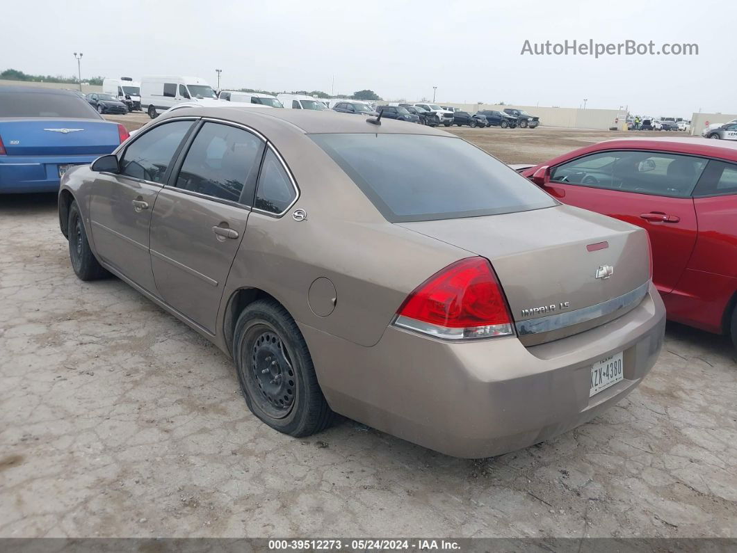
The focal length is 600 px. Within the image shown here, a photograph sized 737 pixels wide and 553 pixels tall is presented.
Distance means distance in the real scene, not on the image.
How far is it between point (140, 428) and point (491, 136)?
109ft

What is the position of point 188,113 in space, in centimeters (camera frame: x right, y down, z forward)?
(-115, -105, 381)

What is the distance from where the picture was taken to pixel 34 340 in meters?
3.90

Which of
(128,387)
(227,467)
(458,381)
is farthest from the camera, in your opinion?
(128,387)

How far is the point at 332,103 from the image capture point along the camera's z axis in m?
43.8

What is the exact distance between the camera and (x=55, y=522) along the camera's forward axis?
230 cm

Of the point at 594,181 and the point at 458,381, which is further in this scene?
the point at 594,181

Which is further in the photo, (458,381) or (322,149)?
(322,149)

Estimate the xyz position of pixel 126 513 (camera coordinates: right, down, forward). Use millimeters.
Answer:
(-960, 942, 2367)

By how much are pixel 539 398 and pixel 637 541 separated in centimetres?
72

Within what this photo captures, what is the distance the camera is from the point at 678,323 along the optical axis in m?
4.71

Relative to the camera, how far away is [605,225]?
2.93 m

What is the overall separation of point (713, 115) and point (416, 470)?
232 feet

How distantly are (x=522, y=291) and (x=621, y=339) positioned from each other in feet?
2.19

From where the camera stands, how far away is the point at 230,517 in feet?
7.82

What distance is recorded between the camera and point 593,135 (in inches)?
1751

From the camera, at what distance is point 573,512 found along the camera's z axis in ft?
8.29

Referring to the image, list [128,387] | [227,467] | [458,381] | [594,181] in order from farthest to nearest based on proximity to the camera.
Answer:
1. [594,181]
2. [128,387]
3. [227,467]
4. [458,381]

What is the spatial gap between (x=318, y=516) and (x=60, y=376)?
191 centimetres

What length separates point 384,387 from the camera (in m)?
2.38

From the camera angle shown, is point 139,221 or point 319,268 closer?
point 319,268

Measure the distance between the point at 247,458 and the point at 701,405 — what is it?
2.67 metres

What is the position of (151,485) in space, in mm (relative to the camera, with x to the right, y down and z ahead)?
(-929, 892, 2549)
